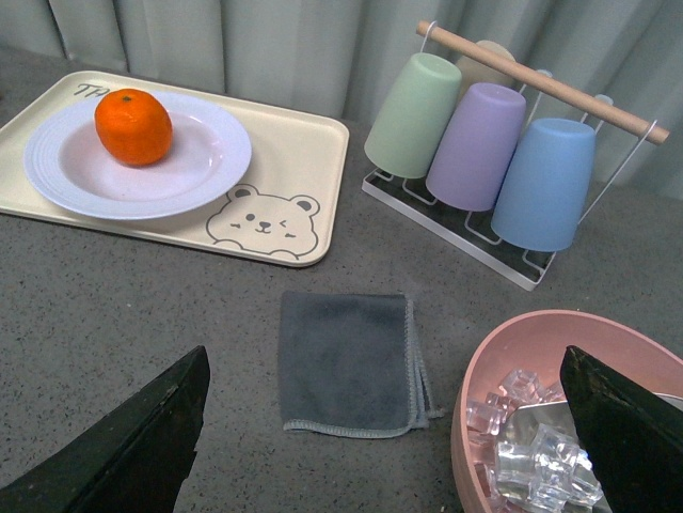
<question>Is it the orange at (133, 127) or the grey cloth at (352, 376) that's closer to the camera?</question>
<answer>the grey cloth</answer>
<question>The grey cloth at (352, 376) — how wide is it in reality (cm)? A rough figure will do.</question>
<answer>12 cm</answer>
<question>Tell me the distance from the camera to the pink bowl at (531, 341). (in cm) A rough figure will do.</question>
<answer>31 cm</answer>
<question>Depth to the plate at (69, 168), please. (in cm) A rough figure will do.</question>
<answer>43 cm</answer>
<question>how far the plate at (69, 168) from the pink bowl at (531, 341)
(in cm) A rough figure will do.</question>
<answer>46 cm</answer>
